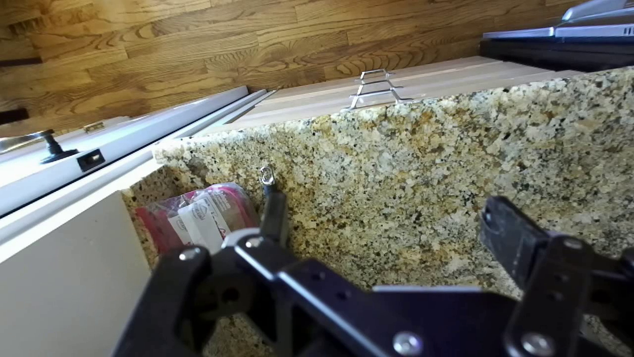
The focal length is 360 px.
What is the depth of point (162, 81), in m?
1.679
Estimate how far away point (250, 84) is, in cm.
163.5
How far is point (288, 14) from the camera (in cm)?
151.5
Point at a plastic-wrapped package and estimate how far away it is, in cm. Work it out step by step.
Pixel: (192, 218)
Opposite edges: (151, 237), (252, 206)
Apparent size = sqrt((252 - 151)^2 + (237 - 206)^2) = 106 px
True size ≈ 17.2 cm
Distance from the camera = focal length * true size / apparent size = 360 * 17.2 / 106 = 58.4 cm
